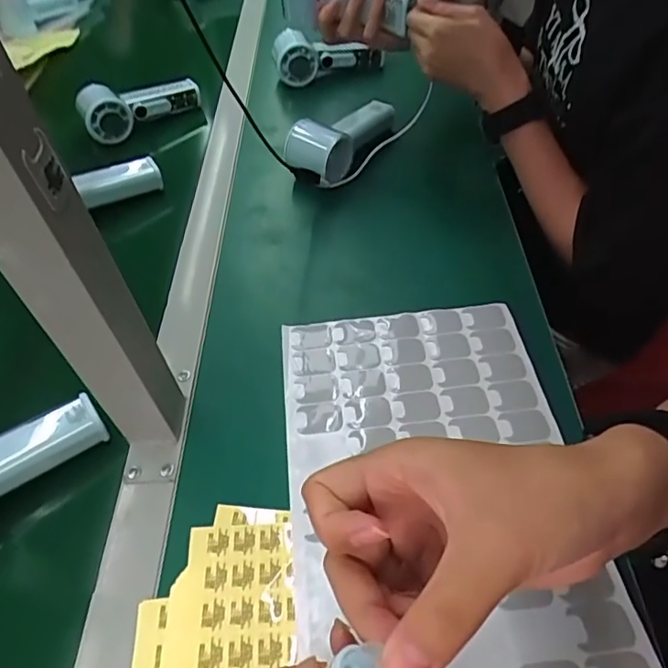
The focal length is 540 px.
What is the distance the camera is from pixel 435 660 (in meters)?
0.170

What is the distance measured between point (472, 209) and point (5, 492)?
522 millimetres

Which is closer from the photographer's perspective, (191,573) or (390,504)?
(390,504)

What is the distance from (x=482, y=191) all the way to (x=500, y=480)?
18.88 inches

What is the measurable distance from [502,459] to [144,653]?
0.259m

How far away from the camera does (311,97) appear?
0.784 m

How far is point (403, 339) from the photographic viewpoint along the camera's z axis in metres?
0.453

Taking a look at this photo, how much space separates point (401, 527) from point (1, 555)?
1.133 ft

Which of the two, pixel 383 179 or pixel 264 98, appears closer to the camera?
pixel 383 179

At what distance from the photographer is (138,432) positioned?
1.313ft

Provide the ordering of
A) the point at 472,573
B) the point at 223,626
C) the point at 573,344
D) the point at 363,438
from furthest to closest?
the point at 573,344, the point at 363,438, the point at 223,626, the point at 472,573

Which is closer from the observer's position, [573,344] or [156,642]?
[156,642]

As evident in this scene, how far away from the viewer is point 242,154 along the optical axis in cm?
62.8

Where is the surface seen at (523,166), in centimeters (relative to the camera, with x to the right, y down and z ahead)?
(19.3, -17.1, 55.4)

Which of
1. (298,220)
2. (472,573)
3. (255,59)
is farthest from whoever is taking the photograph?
(255,59)

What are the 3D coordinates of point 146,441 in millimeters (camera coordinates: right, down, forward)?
(-140, 80, 407)

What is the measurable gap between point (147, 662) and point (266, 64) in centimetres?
67.4

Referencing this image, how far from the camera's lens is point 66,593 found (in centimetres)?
78.2

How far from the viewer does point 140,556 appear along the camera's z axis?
2.447 ft

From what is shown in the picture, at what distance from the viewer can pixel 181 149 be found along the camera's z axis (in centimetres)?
74.0

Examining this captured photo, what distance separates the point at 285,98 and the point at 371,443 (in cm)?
53.4

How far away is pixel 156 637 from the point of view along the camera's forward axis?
331 mm

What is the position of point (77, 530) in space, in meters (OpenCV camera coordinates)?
(-0.347, 0.265, 0.735)
